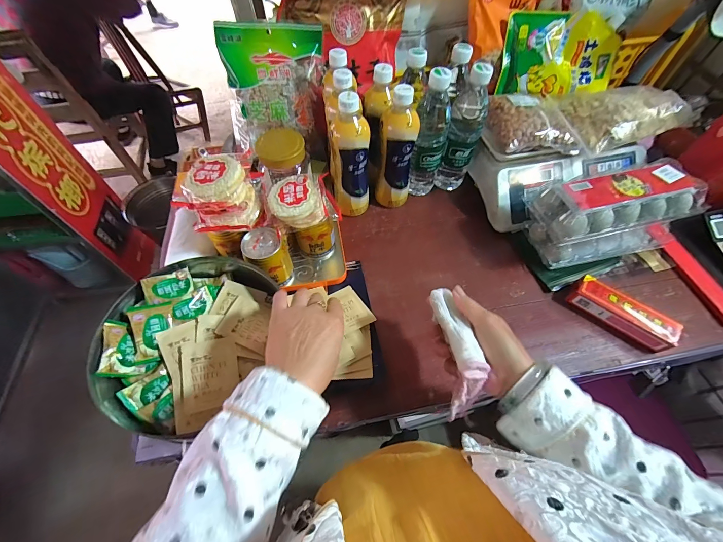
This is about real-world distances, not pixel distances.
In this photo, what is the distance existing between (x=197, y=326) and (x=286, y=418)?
219mm

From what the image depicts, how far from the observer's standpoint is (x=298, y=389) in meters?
0.26

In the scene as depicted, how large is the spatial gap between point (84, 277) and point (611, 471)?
64.15 inches

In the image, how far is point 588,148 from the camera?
0.49m

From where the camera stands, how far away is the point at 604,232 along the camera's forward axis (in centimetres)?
43.6

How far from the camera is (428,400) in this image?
414 mm

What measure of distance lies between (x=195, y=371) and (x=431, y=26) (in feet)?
2.30

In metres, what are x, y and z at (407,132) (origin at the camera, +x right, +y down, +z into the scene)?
(0.069, -0.207, 0.463)

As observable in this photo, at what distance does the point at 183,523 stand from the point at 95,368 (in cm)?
23.6

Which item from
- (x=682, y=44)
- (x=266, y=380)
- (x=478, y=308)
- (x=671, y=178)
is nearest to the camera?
(x=266, y=380)

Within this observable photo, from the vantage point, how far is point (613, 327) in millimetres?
443

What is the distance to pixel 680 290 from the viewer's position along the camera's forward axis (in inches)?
18.29

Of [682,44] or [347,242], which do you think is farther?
[682,44]

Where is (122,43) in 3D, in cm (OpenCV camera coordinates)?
(-100.1, -95.4, 129.7)

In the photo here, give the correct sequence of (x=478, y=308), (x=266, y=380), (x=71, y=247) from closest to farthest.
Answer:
(x=266, y=380) < (x=478, y=308) < (x=71, y=247)

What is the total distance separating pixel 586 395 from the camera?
11.47 inches

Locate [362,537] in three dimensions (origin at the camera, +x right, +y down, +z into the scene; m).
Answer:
(0.001, 0.159, 0.184)

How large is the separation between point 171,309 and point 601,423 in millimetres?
481

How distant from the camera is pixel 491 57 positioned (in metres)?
0.56

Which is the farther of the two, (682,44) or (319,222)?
(682,44)

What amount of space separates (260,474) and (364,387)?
202mm

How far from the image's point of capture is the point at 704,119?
1.977ft

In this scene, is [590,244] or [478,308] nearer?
[478,308]
